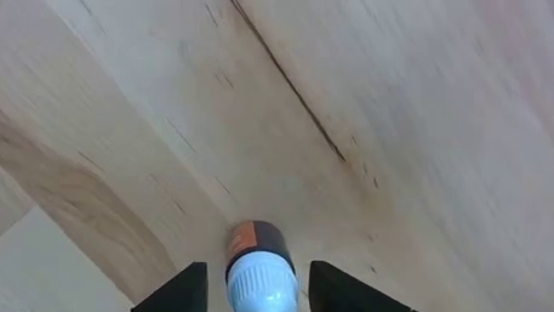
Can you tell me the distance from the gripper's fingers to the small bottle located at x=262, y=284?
1.7 cm

